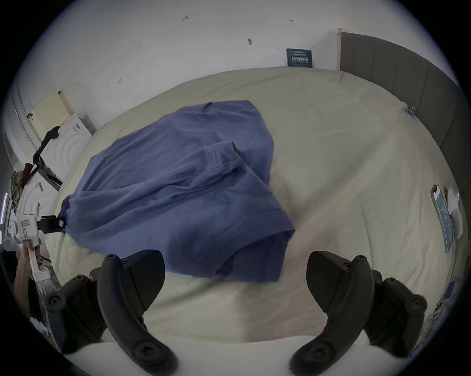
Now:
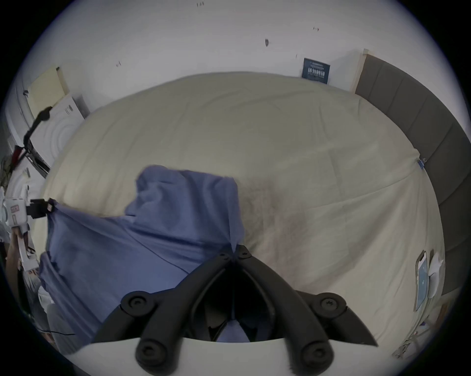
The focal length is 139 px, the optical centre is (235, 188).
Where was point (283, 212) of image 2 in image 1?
[275, 141]
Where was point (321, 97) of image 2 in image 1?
[304, 75]
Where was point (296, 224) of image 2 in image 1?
[288, 147]
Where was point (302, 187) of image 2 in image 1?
[289, 125]
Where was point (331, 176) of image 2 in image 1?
[314, 117]
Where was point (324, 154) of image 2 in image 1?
[306, 106]
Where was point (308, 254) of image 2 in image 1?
[306, 167]
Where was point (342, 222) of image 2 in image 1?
[332, 144]
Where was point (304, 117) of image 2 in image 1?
[287, 88]
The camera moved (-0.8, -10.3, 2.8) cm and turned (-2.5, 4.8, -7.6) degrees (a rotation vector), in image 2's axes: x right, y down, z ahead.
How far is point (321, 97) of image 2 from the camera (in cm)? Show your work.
In image 1: (304, 75)
Lens distortion: too large to triangulate
Estimated depth ≈ 36.0 cm
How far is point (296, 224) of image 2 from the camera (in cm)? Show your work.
In image 1: (288, 147)
Lens distortion: too large to triangulate
Estimated depth ≈ 16.1 cm
